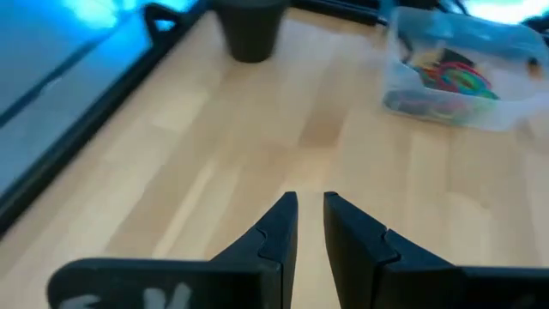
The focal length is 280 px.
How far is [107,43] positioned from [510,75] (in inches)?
80.62

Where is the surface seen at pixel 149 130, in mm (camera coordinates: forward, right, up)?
(359, -165, 36)

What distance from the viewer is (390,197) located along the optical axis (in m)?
0.323

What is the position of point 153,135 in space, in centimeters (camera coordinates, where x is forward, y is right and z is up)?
(35.5, -15.7, 2.9)

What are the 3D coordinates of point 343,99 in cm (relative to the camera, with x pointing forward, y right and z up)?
(40.6, 9.8, 8.5)

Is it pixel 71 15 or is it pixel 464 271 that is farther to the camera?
pixel 71 15

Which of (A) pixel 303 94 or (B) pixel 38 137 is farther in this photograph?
(B) pixel 38 137

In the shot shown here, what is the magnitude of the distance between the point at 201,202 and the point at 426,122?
1.056ft

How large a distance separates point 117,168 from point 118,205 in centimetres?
4.9

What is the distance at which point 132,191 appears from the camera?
1.020 ft

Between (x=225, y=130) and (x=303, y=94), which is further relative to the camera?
(x=303, y=94)

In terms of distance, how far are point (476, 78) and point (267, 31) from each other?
11.63 inches

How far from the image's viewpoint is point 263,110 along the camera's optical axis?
1.271ft

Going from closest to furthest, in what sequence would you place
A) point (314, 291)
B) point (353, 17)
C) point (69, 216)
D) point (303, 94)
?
1. point (314, 291)
2. point (69, 216)
3. point (303, 94)
4. point (353, 17)

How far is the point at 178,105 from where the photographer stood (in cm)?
38.5

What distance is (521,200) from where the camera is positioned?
1.079ft

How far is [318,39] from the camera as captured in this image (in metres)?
0.484

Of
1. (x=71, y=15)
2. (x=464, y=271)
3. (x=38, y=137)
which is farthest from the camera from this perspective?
(x=71, y=15)

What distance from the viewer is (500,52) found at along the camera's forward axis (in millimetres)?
438

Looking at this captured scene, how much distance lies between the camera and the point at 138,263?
36mm

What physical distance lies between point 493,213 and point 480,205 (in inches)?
0.59

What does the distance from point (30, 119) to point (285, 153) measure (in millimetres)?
1645

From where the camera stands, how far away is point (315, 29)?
498 mm
